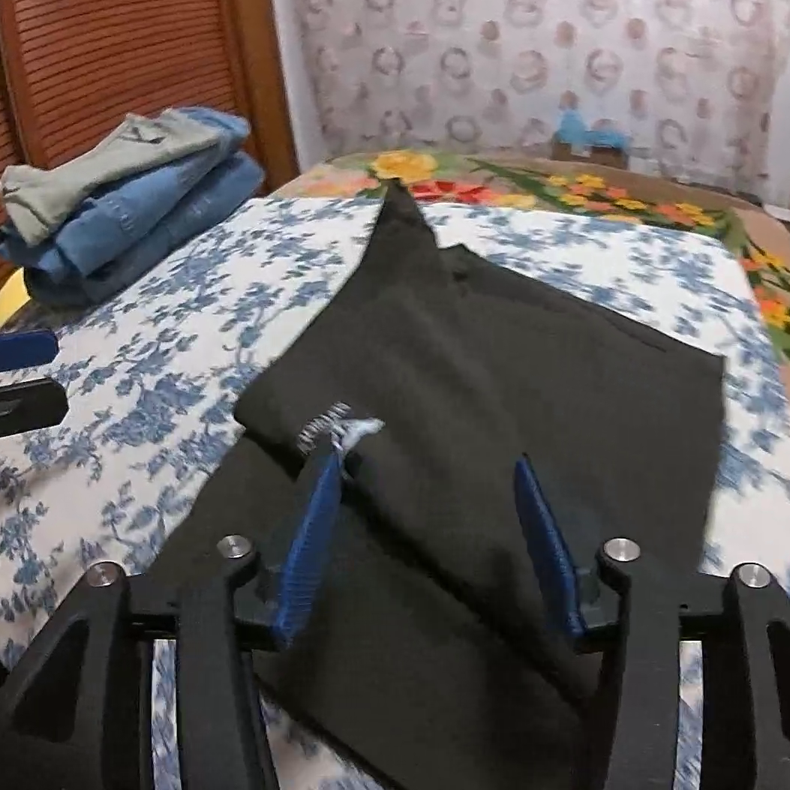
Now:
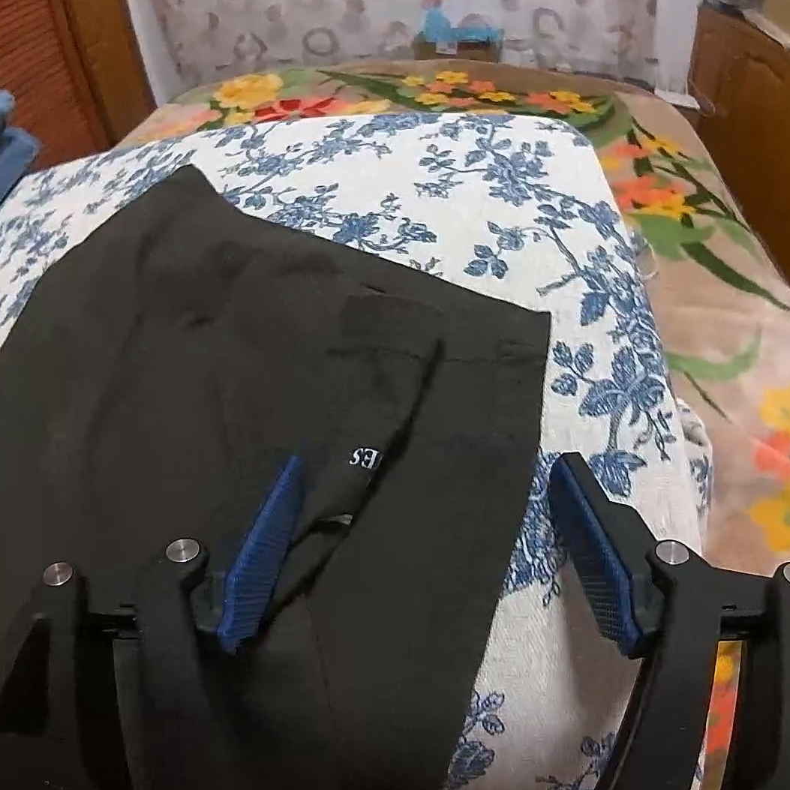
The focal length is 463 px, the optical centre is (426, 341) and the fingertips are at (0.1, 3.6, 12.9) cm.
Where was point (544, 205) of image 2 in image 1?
[713, 297]
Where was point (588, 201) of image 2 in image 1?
[739, 297]
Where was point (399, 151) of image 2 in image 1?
[614, 248]
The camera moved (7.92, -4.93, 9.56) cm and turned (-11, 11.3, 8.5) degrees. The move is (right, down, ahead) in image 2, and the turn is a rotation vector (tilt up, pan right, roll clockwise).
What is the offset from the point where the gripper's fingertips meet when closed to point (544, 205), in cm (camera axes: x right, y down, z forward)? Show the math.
Same point in image 1: (713, 297)
Lens distortion: too large to triangulate
Depth by eye ≈ 20.3 cm
Right of the camera ≈ 5.5 cm
Down from the camera ≈ -6.3 cm
From the fingertips = (right, down, depth) − fingertips = (5.5, -6.3, 20.3) − (0.1, 3.6, 12.9) = (5.4, -9.9, 7.4) cm
Between the fingers? no
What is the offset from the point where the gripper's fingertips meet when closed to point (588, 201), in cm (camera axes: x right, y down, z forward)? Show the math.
Same point in image 1: (739, 297)
Lens distortion: too large to triangulate
Depth by eye ≈ 20.5 cm
Right of the camera ≈ 7.8 cm
Down from the camera ≈ -6.7 cm
From the fingertips = (right, down, depth) − fingertips = (7.8, -6.7, 20.5) − (0.1, 3.6, 12.9) = (7.7, -10.3, 7.6) cm
Between the fingers? no
